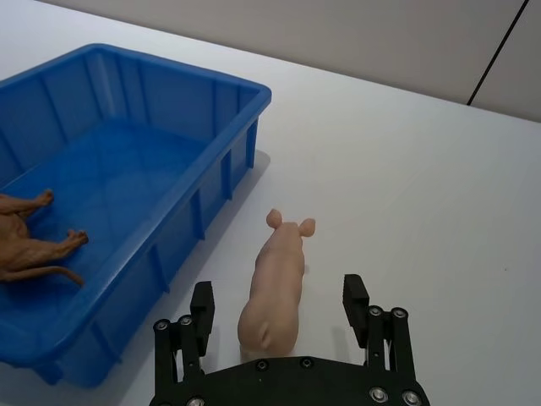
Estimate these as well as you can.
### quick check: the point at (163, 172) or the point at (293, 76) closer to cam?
the point at (163, 172)

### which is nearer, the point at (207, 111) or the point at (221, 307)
the point at (221, 307)

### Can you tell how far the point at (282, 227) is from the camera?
0.211m

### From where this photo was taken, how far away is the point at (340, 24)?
0.449m

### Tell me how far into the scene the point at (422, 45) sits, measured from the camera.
0.431m

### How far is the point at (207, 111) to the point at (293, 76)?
0.202m

